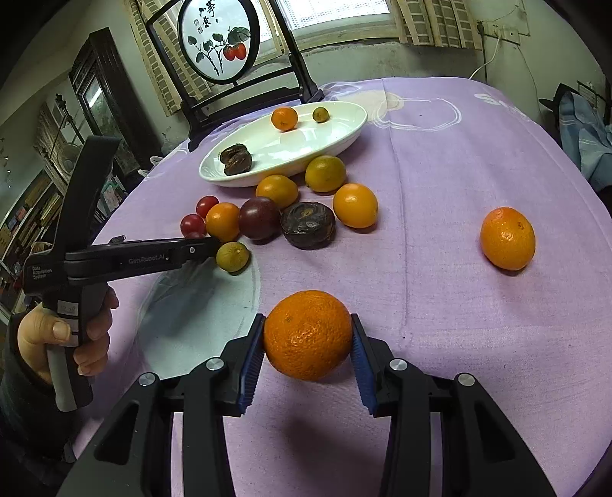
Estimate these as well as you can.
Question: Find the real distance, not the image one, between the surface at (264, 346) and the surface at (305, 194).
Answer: 17.4 cm

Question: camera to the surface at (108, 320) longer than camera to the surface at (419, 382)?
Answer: yes

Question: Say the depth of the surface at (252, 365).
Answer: 8.2 cm

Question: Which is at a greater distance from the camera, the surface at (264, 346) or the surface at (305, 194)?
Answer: the surface at (305, 194)

